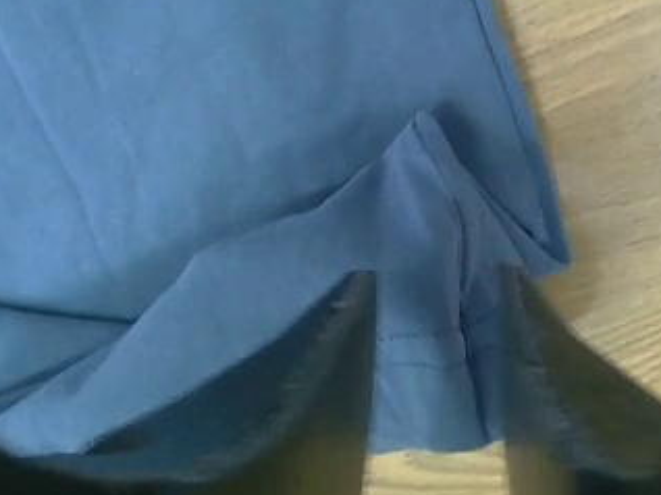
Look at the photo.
* **closer one (the point at column 38, row 165, the point at column 556, row 194):** point at column 556, row 194
* **camera range to the point at column 125, row 179 (cm):** 23
* **the point at column 53, row 175 depth (cm):** 23
* **the point at column 121, row 77 depth estimate (cm):** 22
* **the point at column 495, row 61 or the point at column 539, row 452 nearer camera:** point at column 539, row 452
